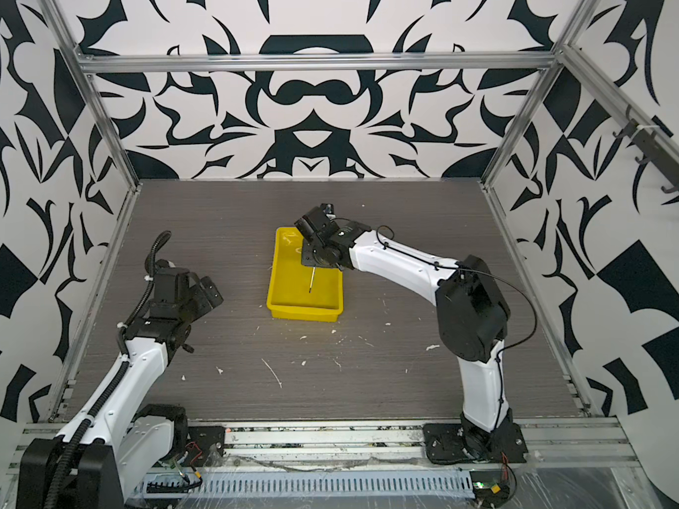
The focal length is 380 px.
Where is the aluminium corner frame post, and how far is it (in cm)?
(107, 127), 109.4 cm
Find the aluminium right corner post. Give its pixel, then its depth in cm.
(541, 88), 99.6 cm
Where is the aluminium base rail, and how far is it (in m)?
(564, 442), 0.766 m
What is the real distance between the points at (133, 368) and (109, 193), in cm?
72.5
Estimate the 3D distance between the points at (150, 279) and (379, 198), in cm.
82.5
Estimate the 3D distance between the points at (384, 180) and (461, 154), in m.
0.26
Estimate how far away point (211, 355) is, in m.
0.88
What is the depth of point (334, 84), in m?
1.02
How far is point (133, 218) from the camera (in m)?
1.20
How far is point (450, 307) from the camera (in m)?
0.51
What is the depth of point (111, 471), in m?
0.42
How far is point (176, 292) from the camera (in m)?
0.67
